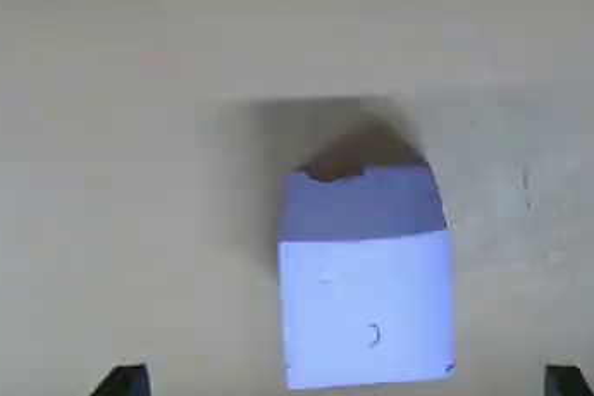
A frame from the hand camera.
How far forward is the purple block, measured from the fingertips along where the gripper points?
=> 63 millimetres
